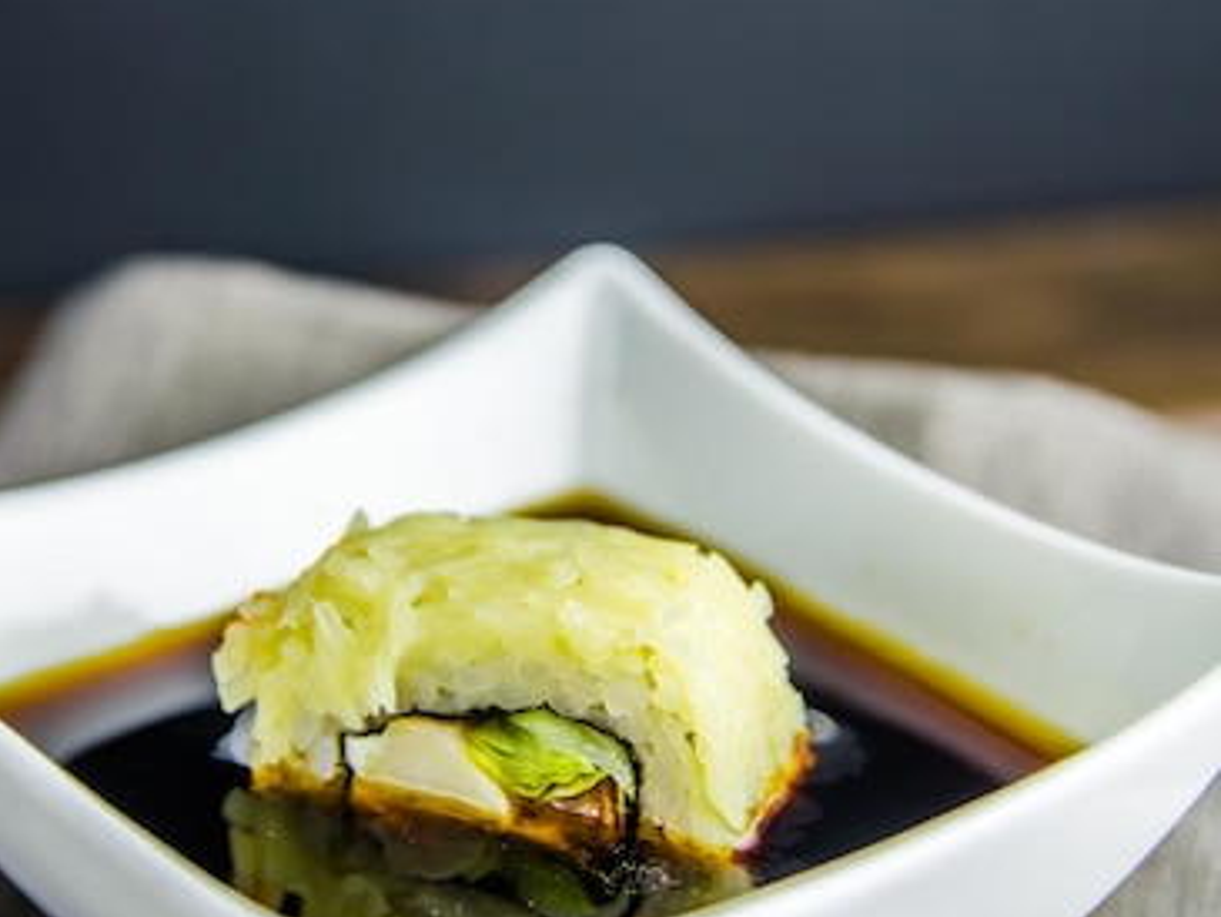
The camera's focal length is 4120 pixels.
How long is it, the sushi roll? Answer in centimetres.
4.5
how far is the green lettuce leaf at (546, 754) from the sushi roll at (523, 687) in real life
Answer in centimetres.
0.6
